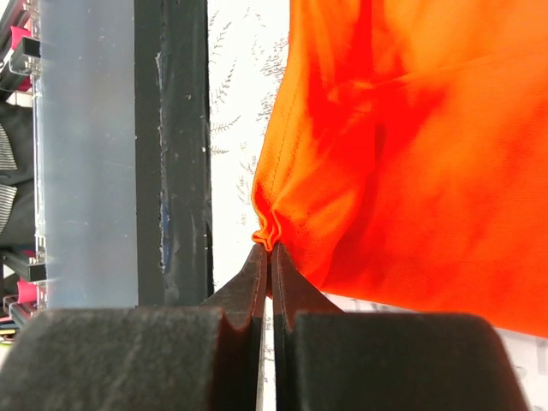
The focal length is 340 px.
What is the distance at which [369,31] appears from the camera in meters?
0.168

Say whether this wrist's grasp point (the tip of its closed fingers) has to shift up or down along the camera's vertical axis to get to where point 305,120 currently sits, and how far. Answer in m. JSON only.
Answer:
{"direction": "up", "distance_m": 0.060}

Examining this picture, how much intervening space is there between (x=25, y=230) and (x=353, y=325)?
937mm

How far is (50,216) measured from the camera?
0.590 m

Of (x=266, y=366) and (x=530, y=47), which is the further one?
(x=530, y=47)

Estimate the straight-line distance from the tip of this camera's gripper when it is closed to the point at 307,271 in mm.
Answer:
27

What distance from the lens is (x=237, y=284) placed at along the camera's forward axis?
0.316 ft

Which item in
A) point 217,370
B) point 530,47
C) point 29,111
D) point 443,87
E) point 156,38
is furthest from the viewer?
point 29,111

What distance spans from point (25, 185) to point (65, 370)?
90.8 centimetres

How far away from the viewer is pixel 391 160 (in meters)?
0.162

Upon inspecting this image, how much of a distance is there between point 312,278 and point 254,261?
0.064 meters

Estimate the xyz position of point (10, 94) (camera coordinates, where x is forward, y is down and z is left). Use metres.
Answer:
(0.771, -0.266, 0.611)

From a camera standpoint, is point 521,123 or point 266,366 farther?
point 521,123

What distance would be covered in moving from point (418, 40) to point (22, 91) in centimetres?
88.0

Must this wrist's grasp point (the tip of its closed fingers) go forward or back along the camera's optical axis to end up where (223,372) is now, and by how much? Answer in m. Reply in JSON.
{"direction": "back", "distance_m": 0.109}

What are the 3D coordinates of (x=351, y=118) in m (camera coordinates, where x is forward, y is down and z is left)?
(0.165, -0.045, -0.038)

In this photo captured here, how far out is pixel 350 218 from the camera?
0.169 meters

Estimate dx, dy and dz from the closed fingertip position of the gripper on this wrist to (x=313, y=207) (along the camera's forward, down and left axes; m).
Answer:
(0.009, -0.020, -0.020)

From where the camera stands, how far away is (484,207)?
13.8cm

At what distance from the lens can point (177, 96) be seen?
0.987ft

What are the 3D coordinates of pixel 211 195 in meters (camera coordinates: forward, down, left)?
(0.268, -0.011, 0.050)

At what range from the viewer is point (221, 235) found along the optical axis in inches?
10.31

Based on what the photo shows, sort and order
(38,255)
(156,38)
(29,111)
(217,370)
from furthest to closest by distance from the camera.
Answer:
(29,111) → (38,255) → (156,38) → (217,370)

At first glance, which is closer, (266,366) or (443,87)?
(266,366)

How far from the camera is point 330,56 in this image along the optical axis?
0.159 meters

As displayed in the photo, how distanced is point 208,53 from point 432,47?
7.09 inches
